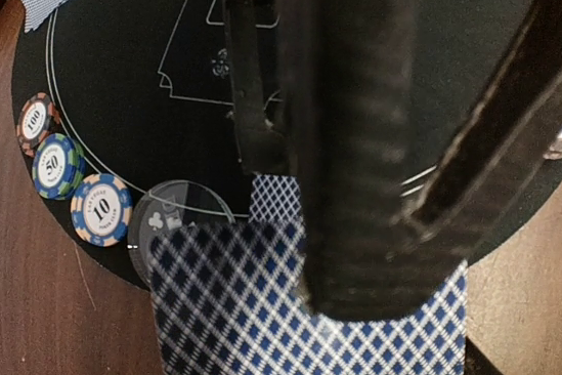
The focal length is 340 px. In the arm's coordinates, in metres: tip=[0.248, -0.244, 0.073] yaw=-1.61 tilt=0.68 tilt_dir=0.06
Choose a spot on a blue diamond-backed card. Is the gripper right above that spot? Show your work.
Blue diamond-backed card: at (233, 324)
Where the gripper would land: (343, 298)
Error right in the image ≈ -0.015 m
Error up in the image ≈ 0.011 m, after correcting for the viewing angle (in raw pixels, the point is below the landing spot)
Image right, in the arm's axes = (cos(yaw), sin(yaw)) = (cos(-1.61), sin(-1.61)) = (-0.039, -0.999)
Image up, in the arm's axes = (-sin(yaw), cos(yaw)) = (0.999, -0.039)
Move = error right × image right + error up × image up = -0.015 × (-0.039, -0.999) + 0.011 × (0.999, -0.039) = (0.012, 0.015) m
Target = tip + move = (0.248, -0.244) + (0.012, 0.015) = (0.260, -0.229) m
Distance to move = √(0.012² + 0.015²) = 0.019 m
Lined up (within 0.02 m)? 0.019 < 0.02, so yes
